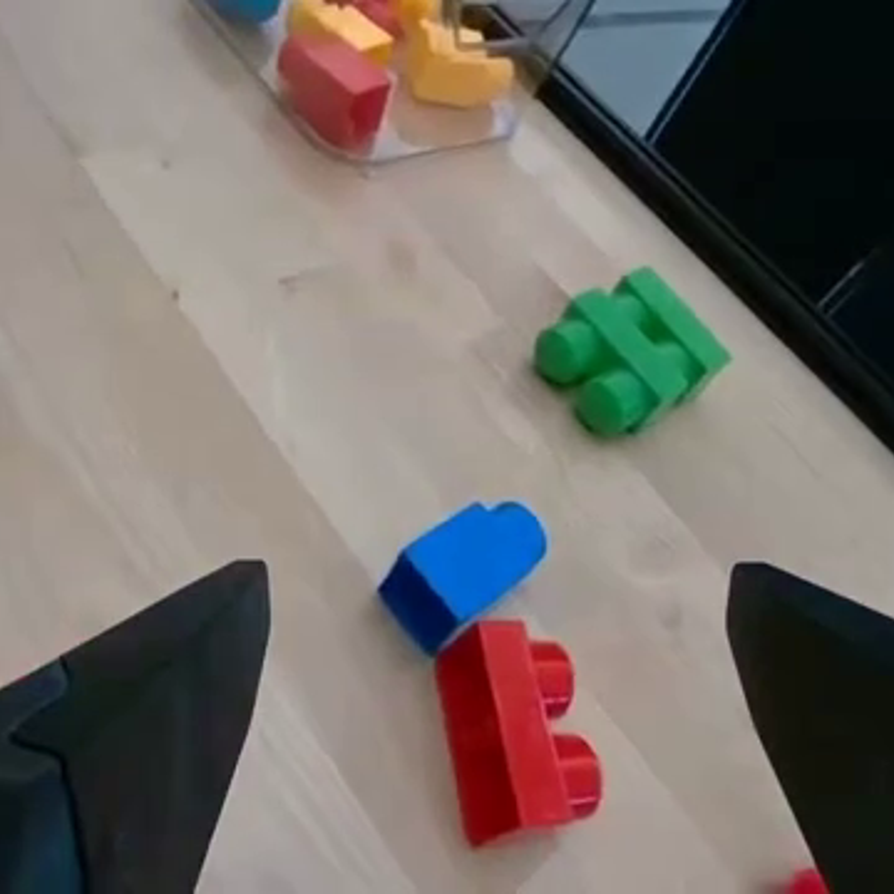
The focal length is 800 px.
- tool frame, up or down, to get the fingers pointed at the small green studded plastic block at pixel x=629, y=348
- Move the gripper down.
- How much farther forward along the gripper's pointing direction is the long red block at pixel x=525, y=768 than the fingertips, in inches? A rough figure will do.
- It's 4 in.
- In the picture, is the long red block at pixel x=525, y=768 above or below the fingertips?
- In the picture, the long red block at pixel x=525, y=768 is below the fingertips.
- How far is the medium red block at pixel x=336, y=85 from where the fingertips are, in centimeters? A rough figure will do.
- 36 cm from the fingertips.
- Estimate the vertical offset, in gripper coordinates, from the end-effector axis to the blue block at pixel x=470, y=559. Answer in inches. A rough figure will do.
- In the tool frame, the vertical correction needed to align with the blue block at pixel x=470, y=559 is 3 in down.
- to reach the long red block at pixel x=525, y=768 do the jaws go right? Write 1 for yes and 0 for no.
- 1
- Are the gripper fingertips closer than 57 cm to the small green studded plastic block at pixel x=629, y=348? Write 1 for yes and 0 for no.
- 1
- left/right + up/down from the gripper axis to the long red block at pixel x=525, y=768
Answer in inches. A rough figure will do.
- The gripper should go 1 in right and 5 in down.
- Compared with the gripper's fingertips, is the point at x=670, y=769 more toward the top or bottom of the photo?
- The point at x=670, y=769 is nearer the bottom of the photo than the gripper's fingertips.
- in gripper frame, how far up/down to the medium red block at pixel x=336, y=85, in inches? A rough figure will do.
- Move 3 in up.
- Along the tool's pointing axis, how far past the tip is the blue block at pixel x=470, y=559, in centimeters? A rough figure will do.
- Something like 15 cm.
